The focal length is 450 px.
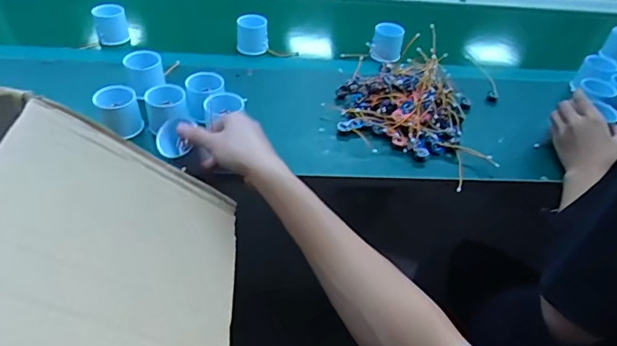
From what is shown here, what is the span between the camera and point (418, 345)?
0.36 meters

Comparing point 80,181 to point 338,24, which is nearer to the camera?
point 80,181

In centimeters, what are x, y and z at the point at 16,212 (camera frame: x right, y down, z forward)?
(-19.9, 2.7, 31.0)

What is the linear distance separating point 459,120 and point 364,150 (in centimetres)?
14.8

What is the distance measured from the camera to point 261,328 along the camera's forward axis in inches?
42.75

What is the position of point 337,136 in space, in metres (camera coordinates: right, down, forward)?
(0.040, -0.051, 0.637)

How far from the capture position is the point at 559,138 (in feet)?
2.02

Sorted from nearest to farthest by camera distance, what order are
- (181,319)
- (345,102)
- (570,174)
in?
(181,319) < (570,174) < (345,102)

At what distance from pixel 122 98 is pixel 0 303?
372mm

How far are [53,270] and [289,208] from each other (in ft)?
0.68

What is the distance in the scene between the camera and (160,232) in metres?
0.39

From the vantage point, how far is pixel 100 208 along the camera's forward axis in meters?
0.36

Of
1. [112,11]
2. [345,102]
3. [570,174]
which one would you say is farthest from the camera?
[112,11]

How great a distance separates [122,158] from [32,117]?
0.249ft

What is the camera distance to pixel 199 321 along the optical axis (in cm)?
35.0

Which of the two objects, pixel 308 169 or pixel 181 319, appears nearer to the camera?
pixel 181 319

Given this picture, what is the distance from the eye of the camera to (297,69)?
724mm

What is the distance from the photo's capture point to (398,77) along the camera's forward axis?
66.4cm

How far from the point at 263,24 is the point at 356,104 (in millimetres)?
240

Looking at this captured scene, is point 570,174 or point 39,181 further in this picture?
point 570,174

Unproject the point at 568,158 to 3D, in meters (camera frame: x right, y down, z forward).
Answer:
(0.341, -0.020, 0.597)

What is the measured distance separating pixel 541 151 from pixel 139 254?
551 millimetres

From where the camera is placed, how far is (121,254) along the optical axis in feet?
1.14
